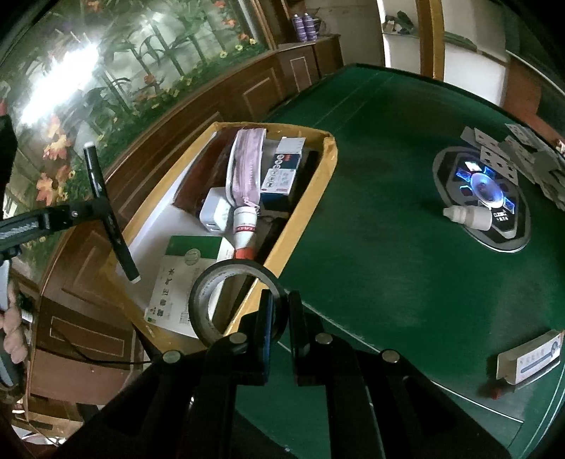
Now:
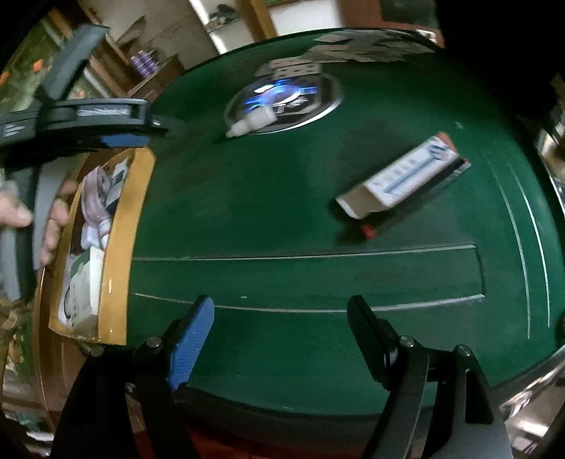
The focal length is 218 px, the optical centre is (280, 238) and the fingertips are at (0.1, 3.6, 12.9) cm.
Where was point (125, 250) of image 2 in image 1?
[276, 272]
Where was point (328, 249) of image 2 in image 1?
[470, 394]
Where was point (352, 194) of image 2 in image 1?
[505, 357]
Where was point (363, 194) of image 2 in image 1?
[511, 364]
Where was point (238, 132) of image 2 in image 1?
[456, 218]
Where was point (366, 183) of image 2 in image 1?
[518, 357]
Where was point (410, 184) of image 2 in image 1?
[531, 370]
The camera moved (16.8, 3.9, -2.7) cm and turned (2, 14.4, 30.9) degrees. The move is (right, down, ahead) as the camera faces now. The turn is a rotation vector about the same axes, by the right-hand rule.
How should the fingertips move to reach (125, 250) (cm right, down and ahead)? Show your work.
Match in image 1: (276, 272)
Lens distortion: too large to triangulate
Depth by eye ≈ 23.1 cm
Right of the camera ≈ -20.4 cm
Down from the camera ≈ 1.6 cm
From the fingertips = (right, down, depth) - fingertips = (-20.4, 1.6, 23.1) - (0.1, 3.6, 12.9) = (-20.5, -2.0, 10.2) cm
Between the fingers? no
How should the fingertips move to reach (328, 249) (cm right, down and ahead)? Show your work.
Match in image 1: (470, 394)
Lens distortion: too large to triangulate
Depth by eye ≈ 18.0 cm
Right of the camera = (x - centre x) · depth / focal length = (328 - 280) · 18.0 / 218 = 4.0 cm
Down from the camera = (y - centre y) · depth / focal length = (249 - 238) · 18.0 / 218 = 0.9 cm
From the fingertips = (right, down, depth) - fingertips = (4.0, 0.9, 18.0) - (0.1, 3.6, 12.9) = (3.9, -2.7, 5.1) cm
Between the fingers? no
